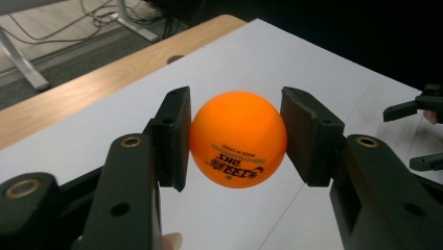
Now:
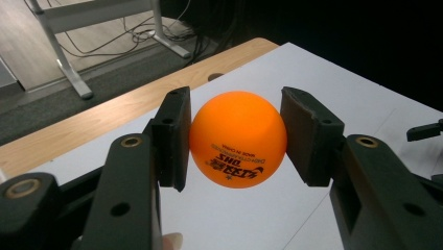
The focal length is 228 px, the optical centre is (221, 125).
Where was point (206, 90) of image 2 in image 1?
[165, 74]
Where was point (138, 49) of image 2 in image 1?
[101, 34]
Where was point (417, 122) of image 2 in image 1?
[392, 100]
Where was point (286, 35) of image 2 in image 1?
[258, 15]
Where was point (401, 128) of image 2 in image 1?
[377, 108]
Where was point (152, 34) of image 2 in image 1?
[115, 17]
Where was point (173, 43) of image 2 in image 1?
[140, 26]
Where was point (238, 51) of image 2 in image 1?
[203, 30]
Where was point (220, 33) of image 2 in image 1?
[190, 15]
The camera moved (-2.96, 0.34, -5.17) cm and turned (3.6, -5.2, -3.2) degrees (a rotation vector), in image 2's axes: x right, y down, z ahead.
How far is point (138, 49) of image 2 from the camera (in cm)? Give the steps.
In image 1: (101, 34)
Lens distortion: small
Without the rotation = (101, 34) rotated by (-3.6, 5.2, 3.2) degrees = (133, 48)
Parallax in x = 133 - 138 = -5 px, too small to triangulate
Depth ≈ 192.8 cm
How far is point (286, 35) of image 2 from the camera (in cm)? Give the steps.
In image 1: (258, 15)
Lens distortion: small
Without the rotation = (258, 15) rotated by (-3.6, 5.2, 3.2) degrees = (284, 33)
Parallax in x = 284 - 286 = -2 px, too small to triangulate
Depth ≈ 149.3 cm
